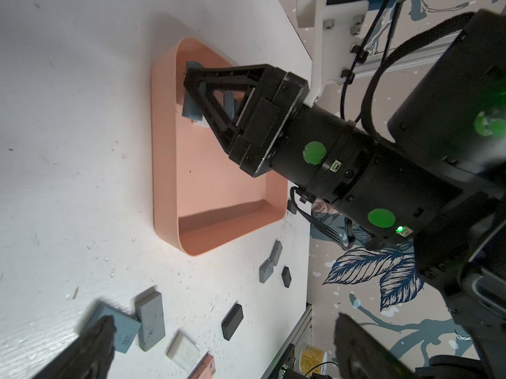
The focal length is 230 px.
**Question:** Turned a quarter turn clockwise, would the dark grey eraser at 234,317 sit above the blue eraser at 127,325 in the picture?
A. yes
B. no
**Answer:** B

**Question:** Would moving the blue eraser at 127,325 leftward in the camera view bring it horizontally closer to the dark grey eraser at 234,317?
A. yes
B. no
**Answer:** B

